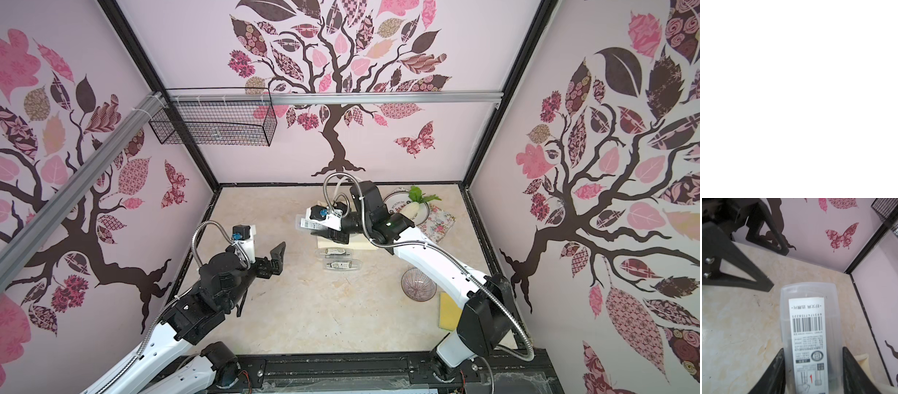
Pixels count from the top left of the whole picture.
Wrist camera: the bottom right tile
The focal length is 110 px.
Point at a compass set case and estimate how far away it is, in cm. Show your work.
Position in the image: (808, 316)
Edge pixels: (781, 340), (841, 337)
Apparent size = sqrt((841 - 781)^2 + (340 - 337)^2) = 60 px
Actual size ≈ 4.3 cm
Depth = focal length * actual size / apparent size = 110 * 4.3 / 60 = 7.9 cm
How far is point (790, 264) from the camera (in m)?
0.575
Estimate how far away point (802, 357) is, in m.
0.075
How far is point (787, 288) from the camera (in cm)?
8.0
